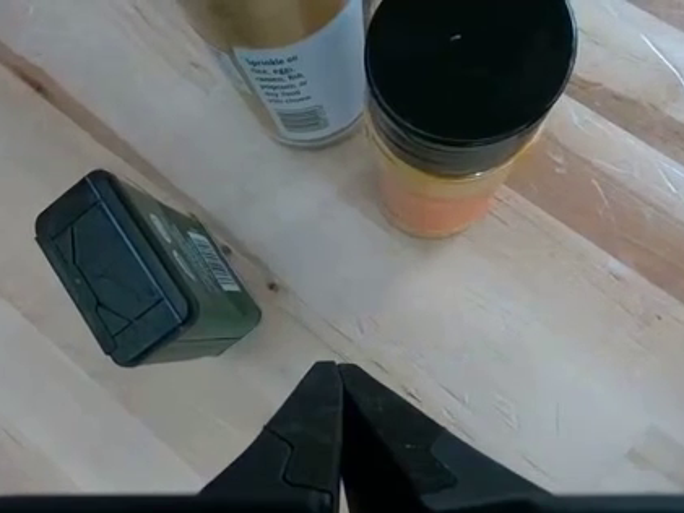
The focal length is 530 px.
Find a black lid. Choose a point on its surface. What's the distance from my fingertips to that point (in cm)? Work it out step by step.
Where the fingertips would meet: at (342, 385), depth ≈ 10.9 cm
Black lid: at (468, 57), depth ≈ 11.3 cm
Forward = object depth - fingertip depth = 11.3 - 10.9 = 0.4 cm
Right of the fingertips ≈ 2.8 cm
Down from the fingertips ≈ -7.0 cm
Total distance = sqrt(forward^2 + right^2 + down^2) = sqrt(0.4^2 + 2.8^2 + (-7.0)^2) = 7.5 cm
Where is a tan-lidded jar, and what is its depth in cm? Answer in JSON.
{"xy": [285, 43], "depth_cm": 14.7}
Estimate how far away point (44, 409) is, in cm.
25.0
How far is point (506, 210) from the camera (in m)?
0.22
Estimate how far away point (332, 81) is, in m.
0.17
